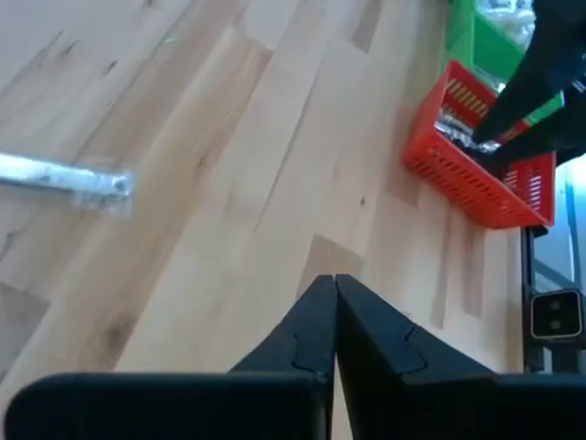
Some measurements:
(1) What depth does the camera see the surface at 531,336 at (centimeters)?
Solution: 35.4 centimeters.
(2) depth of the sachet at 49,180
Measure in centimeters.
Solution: 23.3 centimeters.
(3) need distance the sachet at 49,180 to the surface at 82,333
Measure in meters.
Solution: 0.091 meters.
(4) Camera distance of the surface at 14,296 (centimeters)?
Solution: 20.4 centimeters.
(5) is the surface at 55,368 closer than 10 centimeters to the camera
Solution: No.
